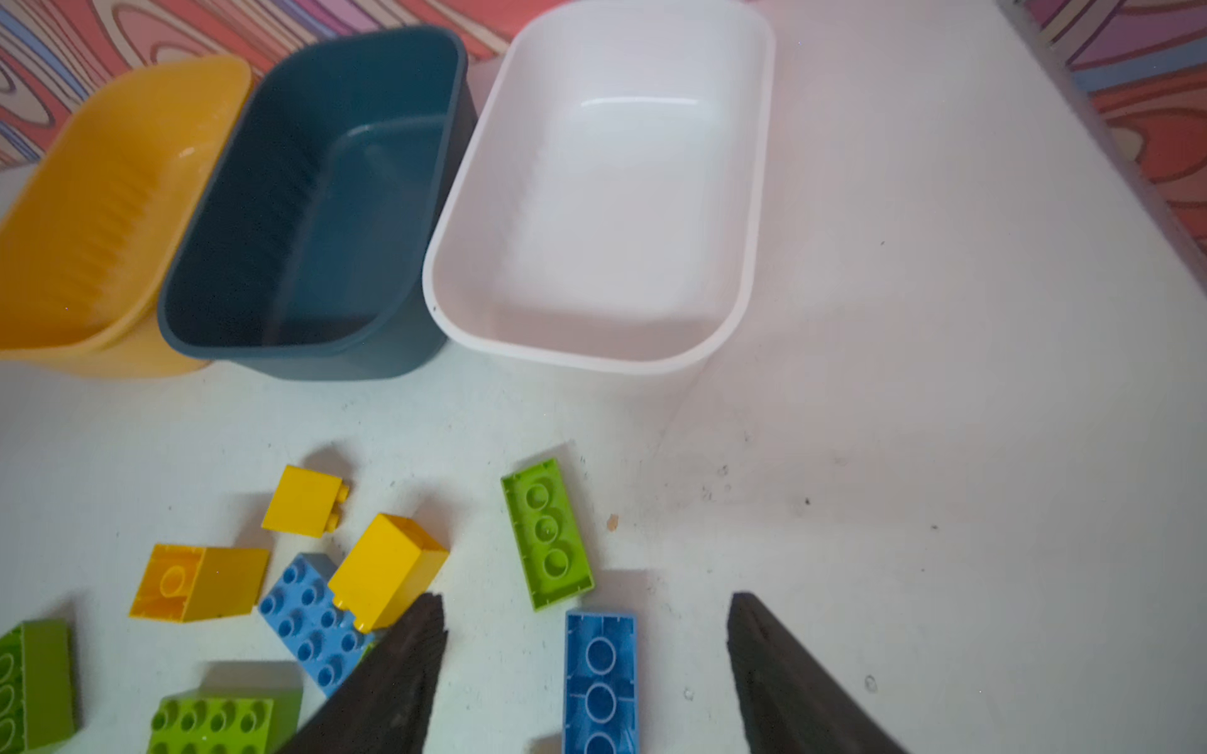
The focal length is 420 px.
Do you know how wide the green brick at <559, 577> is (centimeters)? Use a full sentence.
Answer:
The green brick at <559, 577> measures 3.2 cm across.
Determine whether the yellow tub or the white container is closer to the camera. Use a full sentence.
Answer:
In this photo, of the yellow tub and the white container, the one closer to the camera is the white container.
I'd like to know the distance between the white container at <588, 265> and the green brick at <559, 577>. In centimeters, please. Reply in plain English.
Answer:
Straight-line distance, the white container at <588, 265> to the green brick at <559, 577>: 17.6 cm.
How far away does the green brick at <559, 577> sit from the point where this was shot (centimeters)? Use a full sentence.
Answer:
From the lens, the green brick at <559, 577> is about 20.6 cm away.
